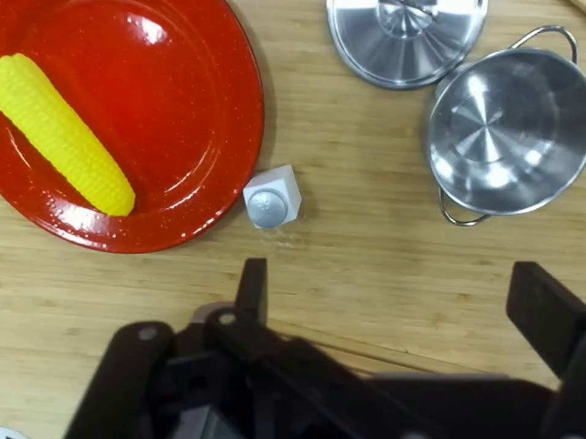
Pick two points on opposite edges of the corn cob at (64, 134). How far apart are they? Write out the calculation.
Actual span: about 4.1 cm
Opposite edges: (41, 154), (82, 121)
Span in pixels = sqrt((82 - 41)^2 + (154 - 121)^2) = 53 px
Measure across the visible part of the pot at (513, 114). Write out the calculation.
Actual span: about 12.0 cm
Opposite edges: (485, 56), (536, 209)
Span in pixels = sqrt((536 - 485)^2 + (209 - 56)^2) = 161 px
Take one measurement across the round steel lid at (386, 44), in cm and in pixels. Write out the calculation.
Actual span: about 10.8 cm
Opposite edges: (335, 44), (472, 44)
Span in pixels = 472 - 335 = 137 px
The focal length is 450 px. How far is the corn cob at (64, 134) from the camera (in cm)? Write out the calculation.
Depth = focal length * actual span / span in pixels = 450 * 4.1 / 53 = 34.8 cm
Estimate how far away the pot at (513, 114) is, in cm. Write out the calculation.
Depth = focal length * actual span / span in pixels = 450 * 12.0 / 161 = 33.5 cm
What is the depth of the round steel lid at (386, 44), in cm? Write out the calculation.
Depth = focal length * actual span / span in pixels = 450 * 10.8 / 137 = 35.5 cm
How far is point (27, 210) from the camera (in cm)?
39.6
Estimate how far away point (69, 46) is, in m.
0.362
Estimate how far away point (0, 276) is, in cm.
45.1
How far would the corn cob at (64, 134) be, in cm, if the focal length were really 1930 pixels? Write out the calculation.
Depth = focal length * actual span / span in pixels = 1930 * 4.1 / 53 = 149.3 cm
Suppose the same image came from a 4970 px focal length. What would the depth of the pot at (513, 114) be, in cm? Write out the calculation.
Depth = focal length * actual span / span in pixels = 4970 * 12.0 / 161 = 370.4 cm
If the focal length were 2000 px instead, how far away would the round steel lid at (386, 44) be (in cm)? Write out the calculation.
Depth = focal length * actual span / span in pixels = 2000 * 10.8 / 137 = 157.7 cm
